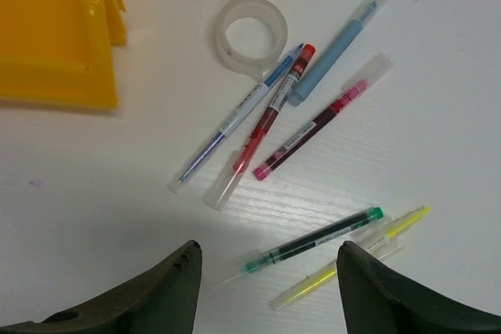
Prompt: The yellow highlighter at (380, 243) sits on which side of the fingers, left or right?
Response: right

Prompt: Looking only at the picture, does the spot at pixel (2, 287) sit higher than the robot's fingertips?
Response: no

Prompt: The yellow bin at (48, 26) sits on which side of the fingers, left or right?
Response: left

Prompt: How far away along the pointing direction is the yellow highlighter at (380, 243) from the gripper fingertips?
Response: 7.2cm

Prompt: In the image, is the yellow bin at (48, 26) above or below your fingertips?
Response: above

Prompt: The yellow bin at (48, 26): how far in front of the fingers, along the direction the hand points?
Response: 16.2cm

